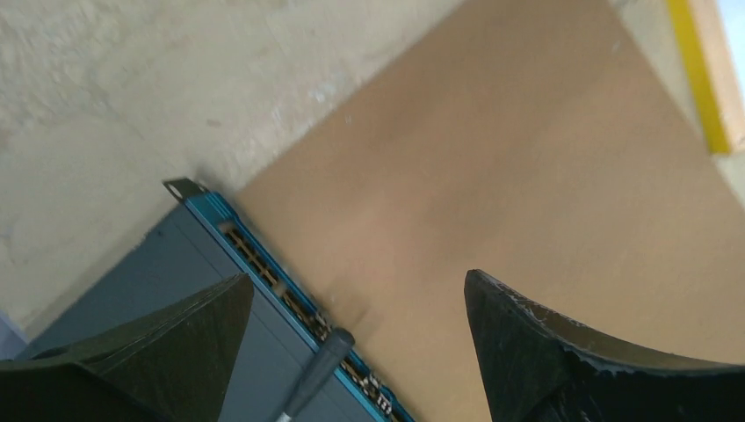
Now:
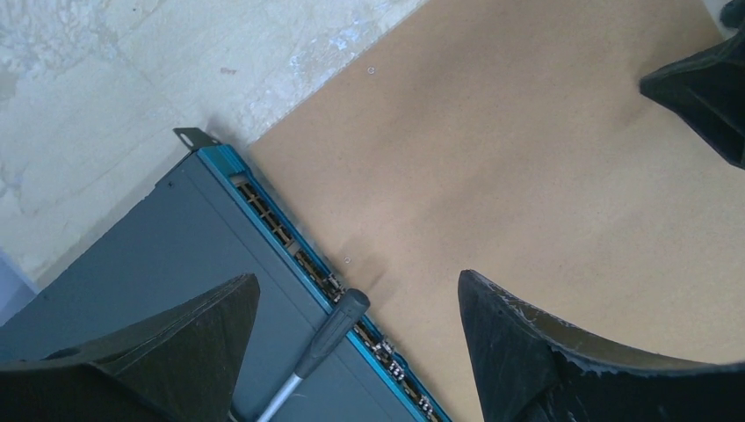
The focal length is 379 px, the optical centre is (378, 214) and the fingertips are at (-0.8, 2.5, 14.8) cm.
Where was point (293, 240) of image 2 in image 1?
[280, 281]
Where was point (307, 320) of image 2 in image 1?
[295, 359]
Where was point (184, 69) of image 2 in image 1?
[172, 122]
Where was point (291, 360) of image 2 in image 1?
[280, 400]
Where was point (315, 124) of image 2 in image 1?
[298, 170]
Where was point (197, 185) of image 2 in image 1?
[185, 234]
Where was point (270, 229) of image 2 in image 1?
[256, 272]
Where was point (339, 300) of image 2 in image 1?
[325, 338]
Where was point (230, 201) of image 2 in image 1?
[217, 247]
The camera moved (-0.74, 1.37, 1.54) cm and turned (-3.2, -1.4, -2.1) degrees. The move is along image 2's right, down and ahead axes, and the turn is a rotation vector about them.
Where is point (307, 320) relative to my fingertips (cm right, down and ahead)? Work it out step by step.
Same point in image 1: (295, 359)
Lens distortion: small
Corrected for the turn = (295, 359) rotated by (3.2, 1.4, 2.1) degrees = (301, 332)
Disparity in y = 332 - 320 = 12 px
Pixels from centre = 332 - 214 = 118 px
Depth = (focal length × move down - pixels from centre × move ahead) / disparity = (379 × 1.37 - 118 × 1.54) / 12 = (519.23 - 181.72) / 12 = 337.51 / 12 = 28.1 cm
Right of the camera = (x - centre x) × depth / focal length = (307 - 378) × 28.1 / 379 = -5.3 cm
Down from the camera = (y - centre y) × depth / focal length = (320 - 214) × 28.1 / 379 = 7.9 cm
From the fingertips = (right, down, depth) - fingertips = (-5.3, 7.9, 28.1) - (-0.8, 2.5, 14.8) = (-4.5, 5.4, 13.3) cm
If I closed now, would that point be between the fingertips? no
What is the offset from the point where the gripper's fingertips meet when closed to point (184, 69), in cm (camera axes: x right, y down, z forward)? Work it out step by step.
Same point in image 1: (172, 122)
Lens distortion: small
Corrected for the turn = (172, 122) rotated by (3.2, 1.4, 2.1) degrees = (185, 93)
Disparity in y = 93 - 69 = 24 px
Pixels from centre = 93 - 214 = -121 px
Depth = (focal length × move down - pixels from centre × move ahead) / disparity = (379 × 1.37 - (-121) × 1.54) / 24 = (519.23 - (-186.34)) / 24 = 705.57 / 24 = 29.4 cm
Right of the camera ≈ -15.2 cm
Down from the camera ≈ -11.4 cm
From the fingertips = (right, down, depth) - fingertips = (-15.2, -11.4, 29.4) - (-0.8, 2.5, 14.8) = (-14.4, -13.9, 14.6) cm
If I closed now, would that point be between the fingertips? no
